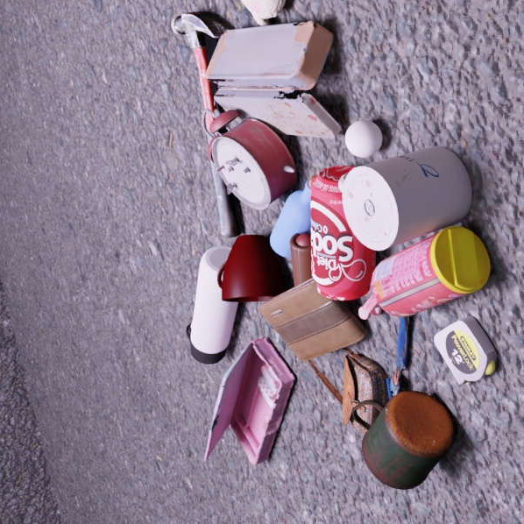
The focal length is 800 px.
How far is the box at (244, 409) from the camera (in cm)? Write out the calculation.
Endpoints: (246, 347), (208, 457)
Real span ≈ 18.0 cm
Span in the image = √((246 − 208)² + (457 − 347)²) = 116 px
Distance from the camera = focal length × real span ÷ span in the image = 800 × 18.0 ÷ 116 = 124.1 cm
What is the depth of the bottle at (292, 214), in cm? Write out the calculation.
Endpoints: (308, 180), (275, 253)
Real span ≈ 10.0 cm
Span in the image = √((308 − 275)² + (253 − 180)²) = 80 px
Distance from the camera = focal length × real span ÷ span in the image = 800 × 10.0 ÷ 80 = 100.0 cm
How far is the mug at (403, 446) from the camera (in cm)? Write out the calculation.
Endpoints: (438, 400), (377, 479)
Real span ≈ 11.3 cm
Span in the image = √((438 − 377)² + (479 − 400)²) = 100 px
Distance from the camera = focal length × real span ÷ span in the image = 800 × 11.3 ÷ 100 = 90.4 cm
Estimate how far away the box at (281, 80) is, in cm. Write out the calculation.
Endpoints: (218, 40), (341, 131)
Real span ≈ 18.8 cm
Span in the image = √((341 − 218)² + (131 − 40)²) = 153 px
Distance from the camera = focal length × real span ÷ span in the image = 800 × 18.8 ÷ 153 = 98.3 cm
